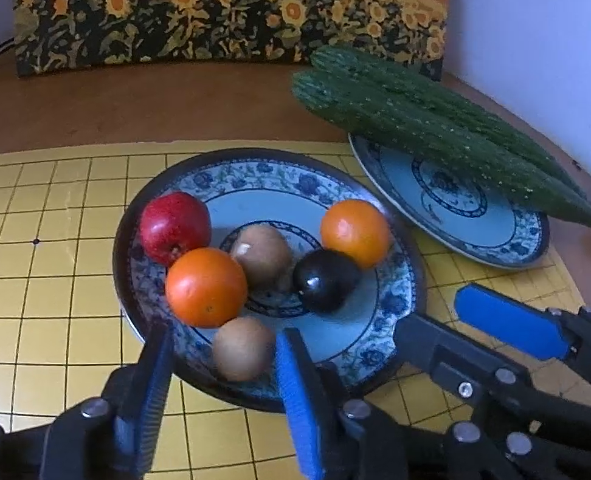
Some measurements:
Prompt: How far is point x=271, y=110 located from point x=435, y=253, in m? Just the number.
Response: 0.168

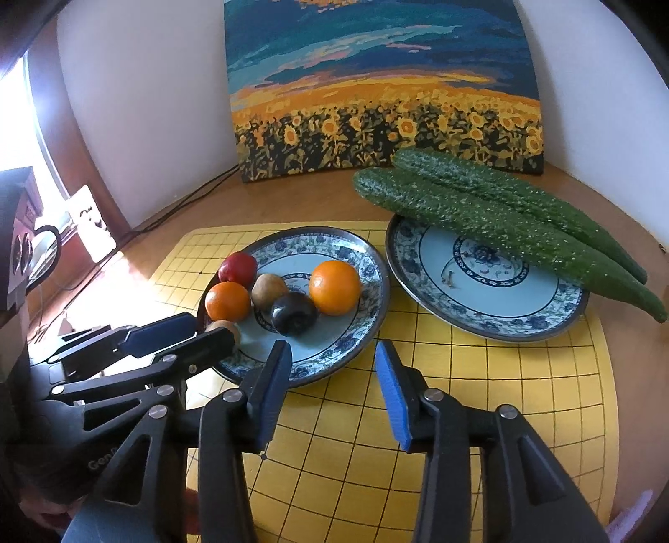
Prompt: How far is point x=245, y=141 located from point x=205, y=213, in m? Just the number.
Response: 0.136

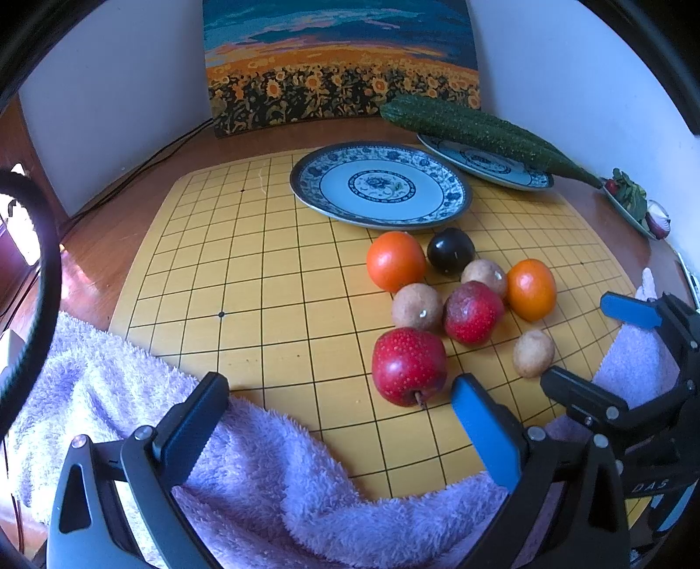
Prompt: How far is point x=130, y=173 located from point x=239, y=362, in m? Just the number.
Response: 0.424

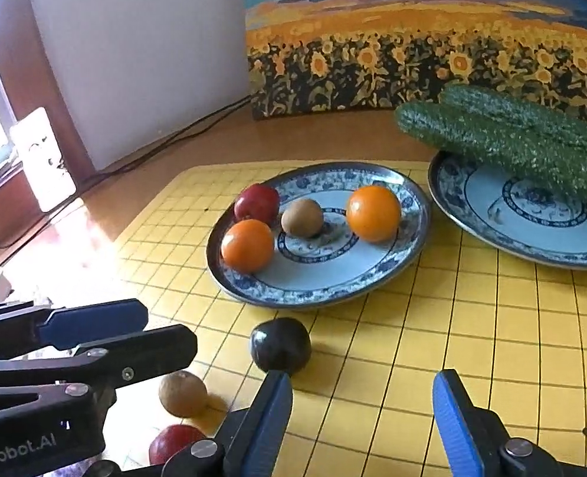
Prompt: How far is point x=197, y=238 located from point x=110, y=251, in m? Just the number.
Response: 0.103

